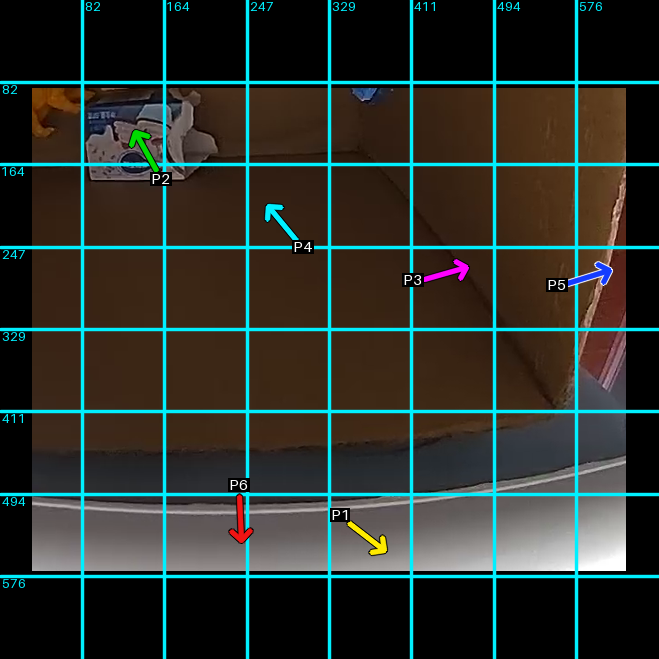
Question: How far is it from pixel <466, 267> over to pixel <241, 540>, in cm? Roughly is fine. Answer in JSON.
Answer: {"value_cm": 17}

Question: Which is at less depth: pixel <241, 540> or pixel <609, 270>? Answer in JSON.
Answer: {"value": "pixel <241, 540>"}

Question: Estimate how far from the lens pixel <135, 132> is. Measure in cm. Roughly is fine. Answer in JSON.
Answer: {"value_cm": 34}

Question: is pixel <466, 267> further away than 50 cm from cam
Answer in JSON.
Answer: {"value": false}

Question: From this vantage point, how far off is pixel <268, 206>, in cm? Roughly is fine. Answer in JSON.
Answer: {"value_cm": 32}

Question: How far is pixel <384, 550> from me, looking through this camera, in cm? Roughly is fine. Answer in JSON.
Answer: {"value_cm": 14}

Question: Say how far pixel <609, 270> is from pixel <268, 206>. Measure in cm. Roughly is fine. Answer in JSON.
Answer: {"value_cm": 42}

